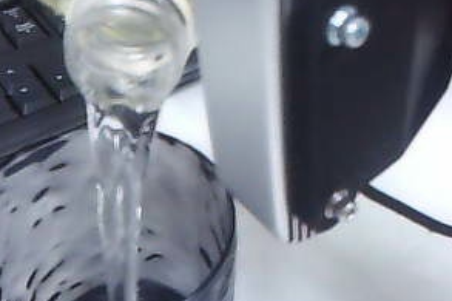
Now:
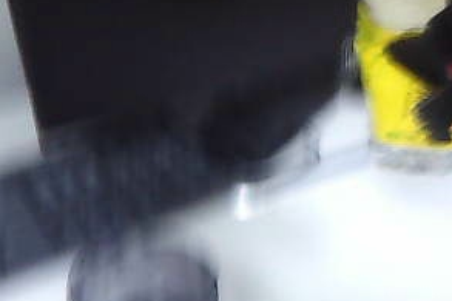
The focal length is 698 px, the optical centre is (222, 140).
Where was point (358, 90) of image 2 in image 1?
out of view
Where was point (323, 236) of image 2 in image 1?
hidden
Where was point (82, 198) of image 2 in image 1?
[14, 57]
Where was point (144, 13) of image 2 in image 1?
out of view
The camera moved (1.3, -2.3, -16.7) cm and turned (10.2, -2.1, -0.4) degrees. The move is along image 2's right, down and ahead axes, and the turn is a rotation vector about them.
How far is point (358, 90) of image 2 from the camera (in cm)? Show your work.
Same point in image 1: out of view, so can't triangulate
Depth by eye ≈ 69.2 cm
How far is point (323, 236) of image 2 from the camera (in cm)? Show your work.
Same point in image 1: hidden, so can't triangulate
Depth by eye ≈ 52.6 cm
